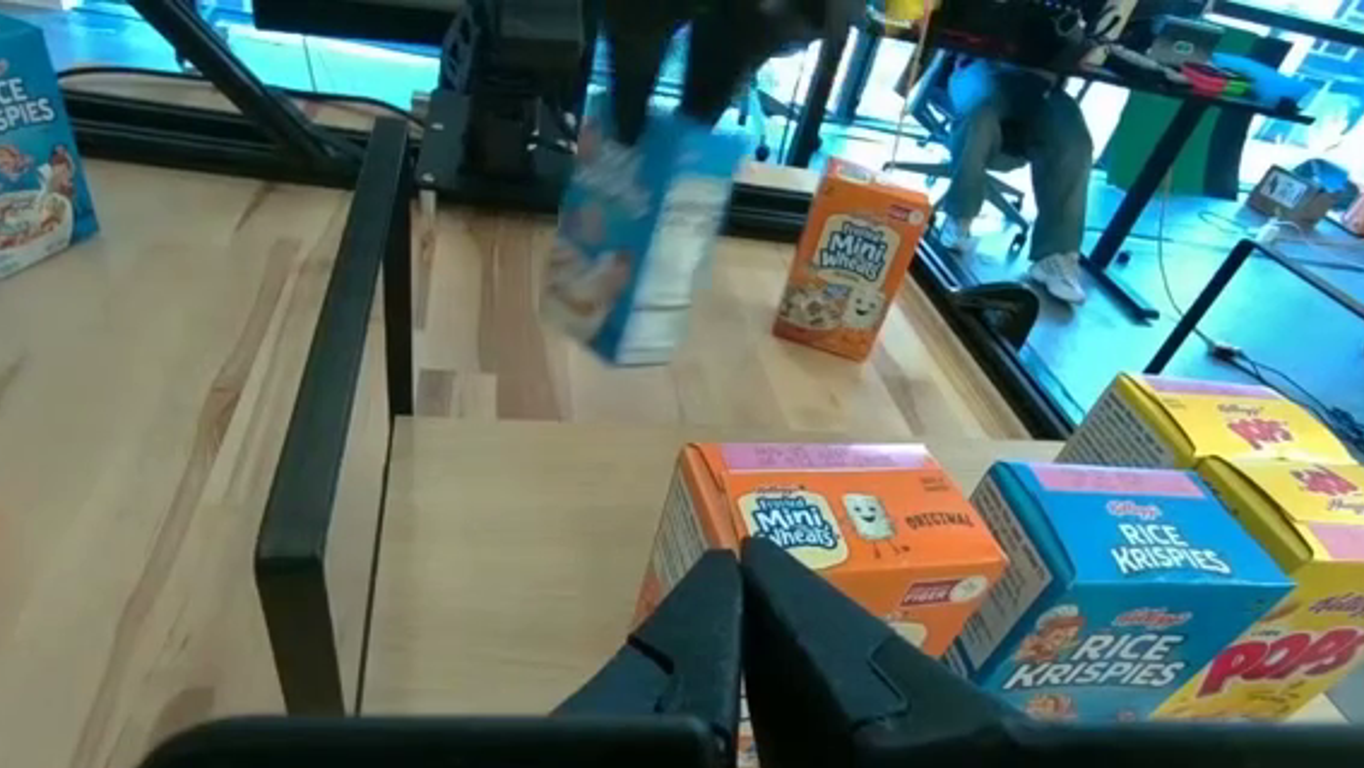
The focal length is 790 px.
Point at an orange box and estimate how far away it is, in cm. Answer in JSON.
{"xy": [872, 215], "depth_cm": 50.7}
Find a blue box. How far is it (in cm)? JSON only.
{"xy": [645, 196], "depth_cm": 36.9}
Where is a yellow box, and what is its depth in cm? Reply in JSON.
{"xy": [1336, 521], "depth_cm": 22.5}
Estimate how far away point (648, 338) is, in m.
0.408
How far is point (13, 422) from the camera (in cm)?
36.6
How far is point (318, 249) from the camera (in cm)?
53.5
